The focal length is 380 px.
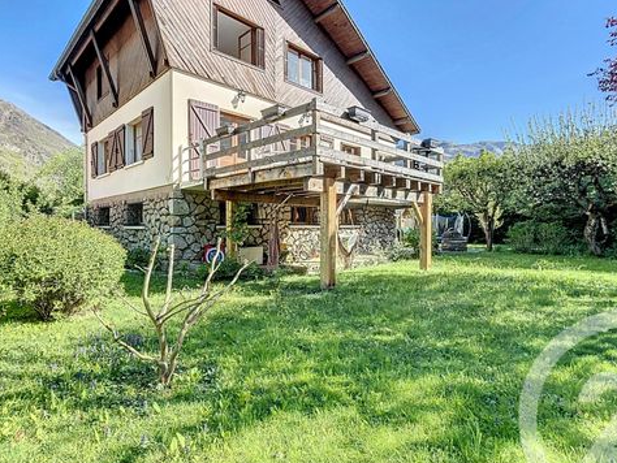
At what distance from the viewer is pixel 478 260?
12335 millimetres

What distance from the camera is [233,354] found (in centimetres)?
389

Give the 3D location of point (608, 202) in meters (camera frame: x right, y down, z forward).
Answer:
(10.33, -1.02, 13.75)

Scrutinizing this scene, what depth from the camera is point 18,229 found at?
5096 millimetres

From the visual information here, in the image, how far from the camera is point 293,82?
12.1 meters

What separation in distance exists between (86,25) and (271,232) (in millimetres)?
8442

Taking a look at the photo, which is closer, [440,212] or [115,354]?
[115,354]

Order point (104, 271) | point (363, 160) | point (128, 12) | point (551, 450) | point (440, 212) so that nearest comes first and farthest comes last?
point (551, 450), point (104, 271), point (363, 160), point (128, 12), point (440, 212)

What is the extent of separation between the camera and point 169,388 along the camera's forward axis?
3.13m

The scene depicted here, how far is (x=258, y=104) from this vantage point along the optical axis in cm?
1089

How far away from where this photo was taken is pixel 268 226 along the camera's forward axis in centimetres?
1068

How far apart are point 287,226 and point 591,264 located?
8.82 metres

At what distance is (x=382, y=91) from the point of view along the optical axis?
15.1m

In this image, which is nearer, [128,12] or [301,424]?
[301,424]

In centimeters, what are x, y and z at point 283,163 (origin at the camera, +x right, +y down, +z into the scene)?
(-52, -135, 744)

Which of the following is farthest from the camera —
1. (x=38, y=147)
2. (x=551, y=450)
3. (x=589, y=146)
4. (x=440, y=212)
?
(x=38, y=147)

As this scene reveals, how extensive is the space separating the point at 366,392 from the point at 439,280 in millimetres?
5528

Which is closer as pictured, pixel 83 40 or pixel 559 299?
pixel 559 299

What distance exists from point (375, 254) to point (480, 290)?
6414 millimetres

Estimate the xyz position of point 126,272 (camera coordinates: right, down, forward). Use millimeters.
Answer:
(-4833, 1086, 9775)

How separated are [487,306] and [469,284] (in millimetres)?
1818

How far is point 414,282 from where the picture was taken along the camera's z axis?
790 cm

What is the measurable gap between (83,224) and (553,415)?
617 cm
